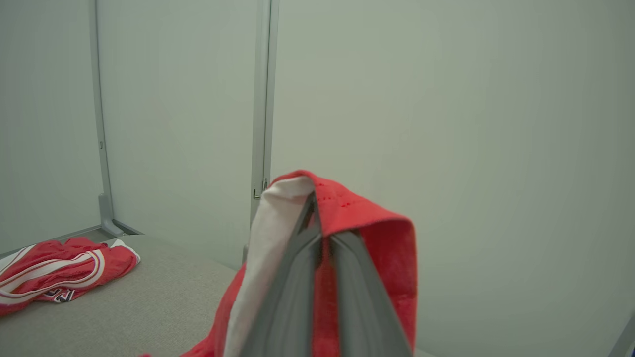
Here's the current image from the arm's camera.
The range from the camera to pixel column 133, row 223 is 111.9 centimetres.
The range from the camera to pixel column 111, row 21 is 92.8 centimetres.
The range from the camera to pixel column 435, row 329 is 61.0 centimetres.
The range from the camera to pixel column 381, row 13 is 53.6 centimetres.
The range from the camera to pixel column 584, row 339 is 47.2 centimetres.
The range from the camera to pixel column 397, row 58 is 53.9 centimetres.
